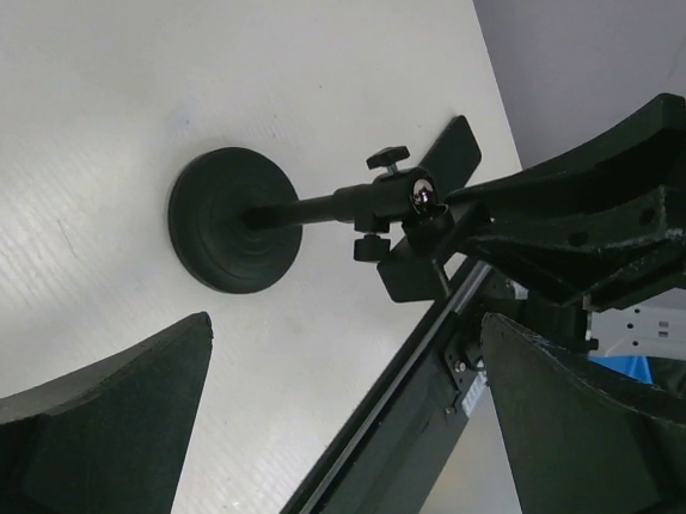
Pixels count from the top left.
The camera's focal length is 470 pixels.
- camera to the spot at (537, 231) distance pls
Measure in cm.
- approx. 23.2 cm
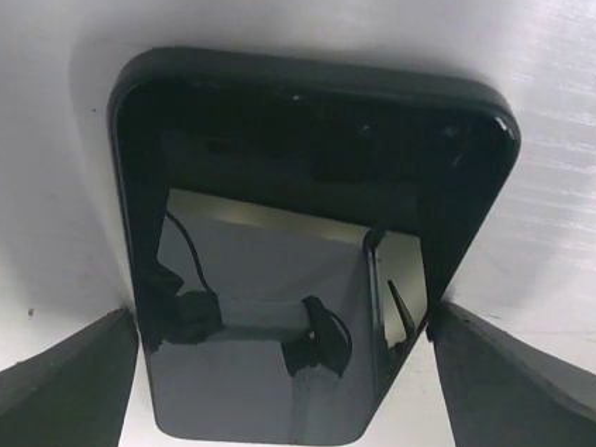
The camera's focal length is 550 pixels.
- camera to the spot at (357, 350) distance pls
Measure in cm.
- approx. 14.7 cm
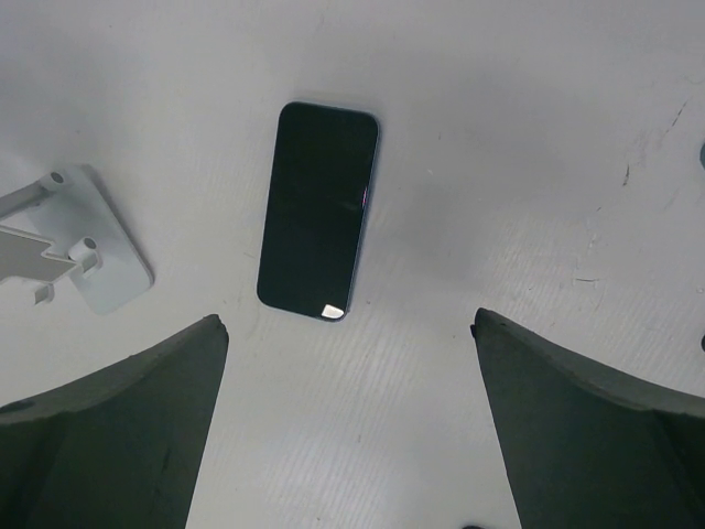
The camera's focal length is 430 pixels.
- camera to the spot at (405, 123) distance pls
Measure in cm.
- approx. 28.3 cm
